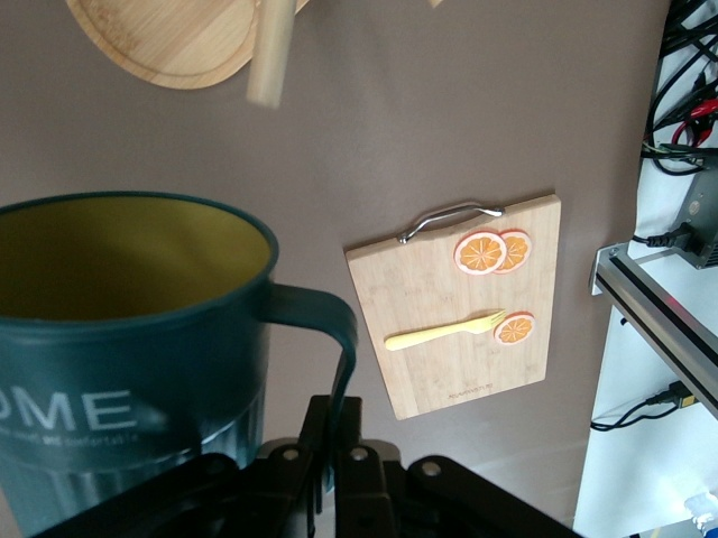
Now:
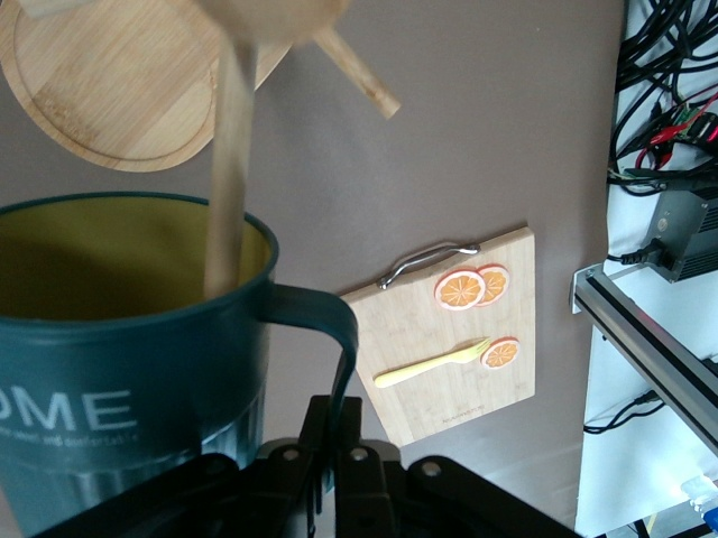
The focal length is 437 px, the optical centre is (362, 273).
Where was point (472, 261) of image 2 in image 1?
[496, 223]
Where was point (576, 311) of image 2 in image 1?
[596, 292]
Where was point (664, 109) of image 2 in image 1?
[709, 80]
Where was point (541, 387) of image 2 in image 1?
[551, 371]
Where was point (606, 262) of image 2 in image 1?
[631, 243]
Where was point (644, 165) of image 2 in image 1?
[681, 141]
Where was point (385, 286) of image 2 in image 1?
[405, 240]
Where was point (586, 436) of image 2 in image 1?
[592, 433]
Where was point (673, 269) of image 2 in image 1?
[701, 254]
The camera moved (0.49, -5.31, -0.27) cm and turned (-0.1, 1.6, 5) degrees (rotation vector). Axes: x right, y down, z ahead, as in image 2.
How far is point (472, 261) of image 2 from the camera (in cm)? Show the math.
Same point in image 1: (496, 223)
Lens distortion: small
Without the rotation = (496, 223) rotated by (0.1, -1.6, -5) degrees = (478, 212)
Disparity in y = 212 - 261 = -49 px
Pixels from centre = 212 - 273 = -61 px
Depth = (focal length × move down - pixels from centre × move ahead) / disparity = (437 × (-5.31) - (-61) × (-0.27)) / (-49) = (-2320.47 - 16.47) / (-49) = -2336.94 / (-49) = 47.7 cm
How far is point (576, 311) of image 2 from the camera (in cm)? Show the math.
Same point in image 1: (596, 292)
Lens distortion: small
Without the rotation = (596, 292) rotated by (0.1, -1.6, -5) degrees = (581, 271)
Disparity in y = 271 - 311 = -40 px
Pixels from centre = 271 - 273 = -2 px
Depth = (focal length × move down - pixels from centre × move ahead) / disparity = (437 × (-5.31) - (-2) × (-0.27)) / (-40) = (-2320.47 - 0.54) / (-40) = -2321.01 / (-40) = 58.0 cm
